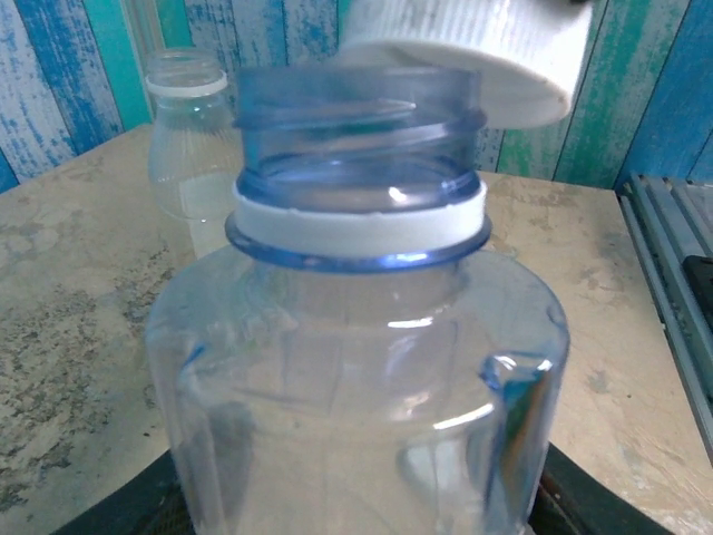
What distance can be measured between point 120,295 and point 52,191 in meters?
0.248

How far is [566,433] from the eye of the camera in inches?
10.88

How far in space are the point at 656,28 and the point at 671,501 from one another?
0.494 metres

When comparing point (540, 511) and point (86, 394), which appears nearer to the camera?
point (540, 511)

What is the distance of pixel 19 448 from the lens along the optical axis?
261 millimetres

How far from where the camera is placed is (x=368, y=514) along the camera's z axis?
0.048 metres

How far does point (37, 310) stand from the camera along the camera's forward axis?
0.355 m

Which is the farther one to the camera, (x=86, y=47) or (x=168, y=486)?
(x=86, y=47)

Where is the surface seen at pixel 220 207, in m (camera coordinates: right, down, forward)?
(-0.079, -0.034, 0.249)

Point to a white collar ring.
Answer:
[187, 89]

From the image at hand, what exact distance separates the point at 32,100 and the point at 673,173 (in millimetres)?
836

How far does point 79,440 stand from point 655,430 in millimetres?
365

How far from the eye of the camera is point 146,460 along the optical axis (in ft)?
0.841

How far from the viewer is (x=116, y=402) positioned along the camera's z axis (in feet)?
0.942

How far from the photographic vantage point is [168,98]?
0.218 metres

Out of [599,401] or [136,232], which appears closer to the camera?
[599,401]

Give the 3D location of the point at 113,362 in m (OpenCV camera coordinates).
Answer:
(-0.179, 0.069, 0.314)

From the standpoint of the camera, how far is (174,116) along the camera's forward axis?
22.5 cm
